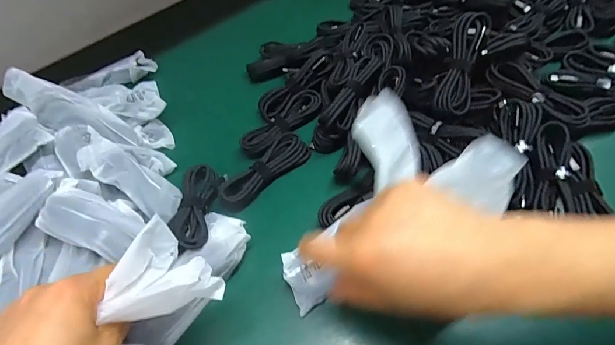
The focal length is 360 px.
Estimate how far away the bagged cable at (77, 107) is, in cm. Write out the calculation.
Edges: (2, 84), (140, 144)
Real span ≈ 17.2 cm
Span in pixels = √((140 - 2)² + (144 - 84)²) = 150 px
Depth = focal length · real span / span in pixels = 360 · 17.2 / 150 = 41.3 cm
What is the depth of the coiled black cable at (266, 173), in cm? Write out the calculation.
Edges: (220, 204), (303, 141)
Real span ≈ 11.1 cm
Span in pixels = √((303 - 220)² + (204 - 141)²) = 104 px
Depth = focal length · real span / span in pixels = 360 · 11.1 / 104 = 38.4 cm
